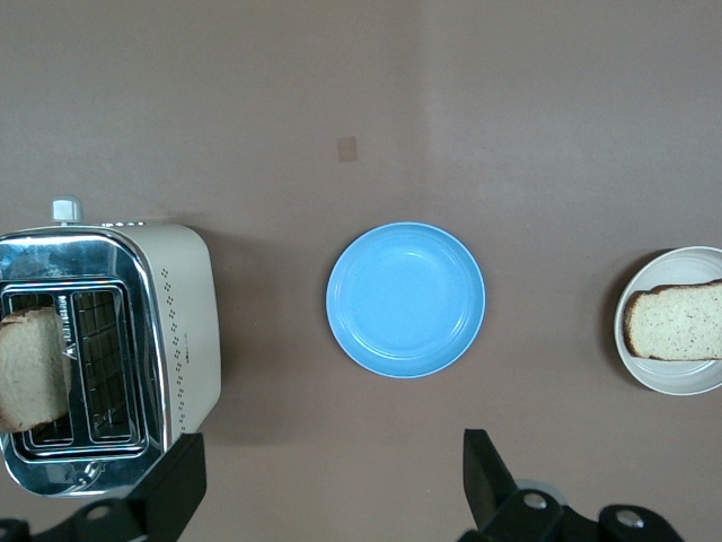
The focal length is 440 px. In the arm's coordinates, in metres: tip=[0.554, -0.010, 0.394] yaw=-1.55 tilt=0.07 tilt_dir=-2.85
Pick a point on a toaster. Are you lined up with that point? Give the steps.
Toaster: at (170, 329)
Going straight down, the gripper lands at: (351, 279)
Error right in the image: about -0.165 m
Error up in the image: about -0.021 m
Image right, in the arm's axes = (cos(yaw), sin(yaw)) = (cos(-1.55), sin(-1.55)) = (0.021, -1.000)
Image up, in the arm's axes = (-sin(yaw), cos(yaw)) = (1.000, 0.021)
Move = error right * image right + error up * image up = -0.165 * (0.021, -1.000) + (-0.021) * (1.000, 0.021) = (-0.024, 0.165) m
Target = tip + move = (0.554, -0.010) + (-0.024, 0.165) = (0.530, 0.155) m
Distance to move = sqrt((-0.024)^2 + 0.165^2) = 0.167 m
Lined up (within 0.02 m)? 0.167 >= 0.02, so no
